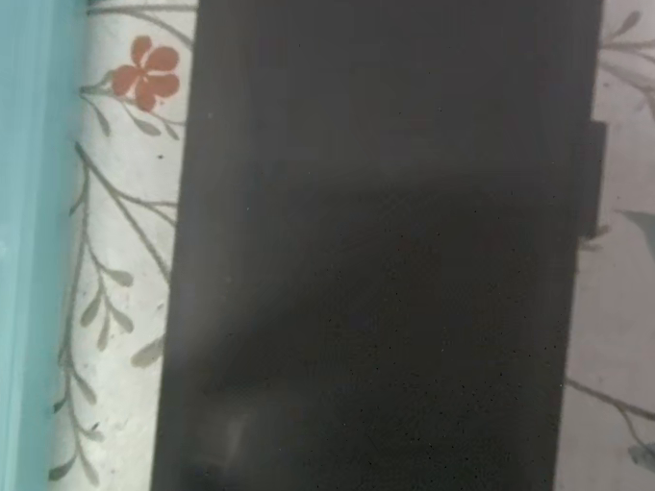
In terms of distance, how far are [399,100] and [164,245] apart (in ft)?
0.207

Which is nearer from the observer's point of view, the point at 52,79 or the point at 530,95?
the point at 530,95

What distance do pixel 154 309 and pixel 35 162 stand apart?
0.127ft

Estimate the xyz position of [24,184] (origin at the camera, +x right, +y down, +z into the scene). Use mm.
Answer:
(-62, -12, 134)

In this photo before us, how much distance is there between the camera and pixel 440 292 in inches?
4.52

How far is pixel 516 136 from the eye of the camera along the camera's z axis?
0.110 m

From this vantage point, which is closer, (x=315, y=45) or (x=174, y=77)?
(x=315, y=45)

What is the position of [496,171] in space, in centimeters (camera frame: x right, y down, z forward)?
(2.9, -1.2, 11.1)

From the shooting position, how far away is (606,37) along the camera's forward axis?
0.404 ft

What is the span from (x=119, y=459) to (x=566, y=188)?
0.111 m

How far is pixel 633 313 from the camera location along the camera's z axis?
12.7 centimetres

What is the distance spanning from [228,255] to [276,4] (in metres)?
0.044

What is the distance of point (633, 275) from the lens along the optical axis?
0.126 meters

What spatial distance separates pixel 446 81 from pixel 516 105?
13 millimetres

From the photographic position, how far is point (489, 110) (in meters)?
0.110

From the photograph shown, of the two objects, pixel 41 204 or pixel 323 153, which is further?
pixel 41 204

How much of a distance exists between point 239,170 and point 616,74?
75 millimetres

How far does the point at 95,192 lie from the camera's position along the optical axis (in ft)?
0.485

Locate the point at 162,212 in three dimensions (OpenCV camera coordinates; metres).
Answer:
(-0.037, -0.008, 0.145)

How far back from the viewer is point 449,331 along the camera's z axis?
0.378 feet

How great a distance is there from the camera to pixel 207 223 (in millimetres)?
122
